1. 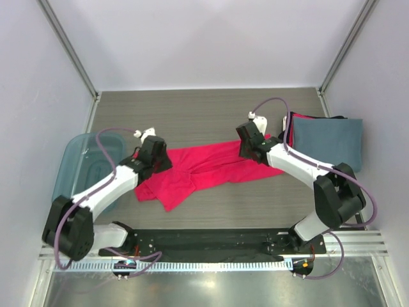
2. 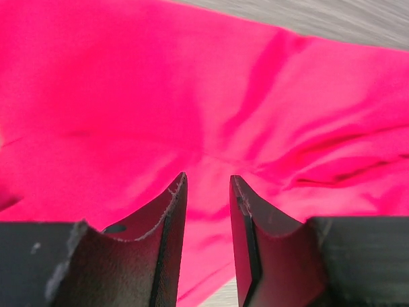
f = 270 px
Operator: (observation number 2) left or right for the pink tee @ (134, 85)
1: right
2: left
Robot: 2
